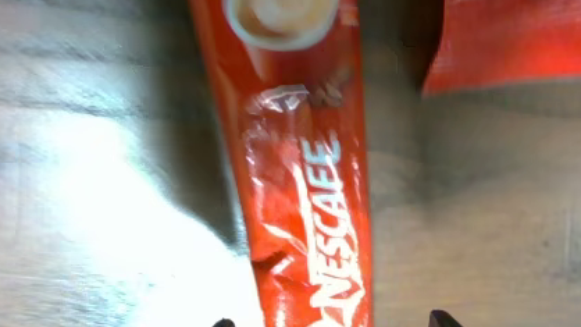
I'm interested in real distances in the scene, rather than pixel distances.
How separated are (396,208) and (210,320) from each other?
2.27 inches

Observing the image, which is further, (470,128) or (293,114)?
(470,128)

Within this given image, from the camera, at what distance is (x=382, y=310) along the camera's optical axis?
125 mm

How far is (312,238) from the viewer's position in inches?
3.51

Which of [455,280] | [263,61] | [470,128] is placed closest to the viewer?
[263,61]

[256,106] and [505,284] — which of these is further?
[505,284]

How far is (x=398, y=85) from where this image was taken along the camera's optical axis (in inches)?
3.77

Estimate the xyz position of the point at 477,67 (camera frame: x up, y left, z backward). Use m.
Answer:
(0.019, -0.037, -0.089)

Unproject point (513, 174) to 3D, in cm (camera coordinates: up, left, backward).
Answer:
(-0.3, -5.6, -10.9)

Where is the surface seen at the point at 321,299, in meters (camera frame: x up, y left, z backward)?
(-0.029, -0.007, -0.094)

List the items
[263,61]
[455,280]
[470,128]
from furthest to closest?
[455,280] → [470,128] → [263,61]

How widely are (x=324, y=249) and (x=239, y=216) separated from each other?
2.5 centimetres

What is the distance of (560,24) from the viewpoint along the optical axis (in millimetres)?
80

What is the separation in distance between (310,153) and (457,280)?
0.069 metres

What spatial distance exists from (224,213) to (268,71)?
0.042 metres

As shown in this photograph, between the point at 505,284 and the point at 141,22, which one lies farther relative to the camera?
the point at 505,284

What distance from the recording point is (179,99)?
93mm

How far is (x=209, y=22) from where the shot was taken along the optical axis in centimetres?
7.3

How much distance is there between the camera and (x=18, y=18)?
8.3cm

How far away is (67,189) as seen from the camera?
0.323 ft

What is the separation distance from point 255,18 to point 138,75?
0.099 feet

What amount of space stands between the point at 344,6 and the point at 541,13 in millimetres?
37

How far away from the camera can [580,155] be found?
10.9 cm
